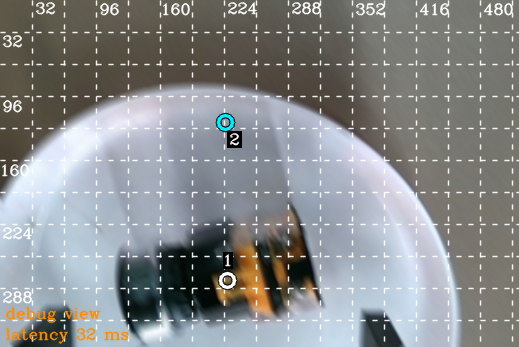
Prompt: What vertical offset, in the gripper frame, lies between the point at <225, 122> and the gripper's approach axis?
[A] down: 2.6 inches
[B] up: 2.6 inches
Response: B

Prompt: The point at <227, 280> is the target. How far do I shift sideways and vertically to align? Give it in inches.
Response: Right: 0.1 inches / up: 0.6 inches

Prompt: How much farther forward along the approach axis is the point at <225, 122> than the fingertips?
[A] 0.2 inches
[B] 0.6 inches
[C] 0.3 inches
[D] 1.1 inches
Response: D

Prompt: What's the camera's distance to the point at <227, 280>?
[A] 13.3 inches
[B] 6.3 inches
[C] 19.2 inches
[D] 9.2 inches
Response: B

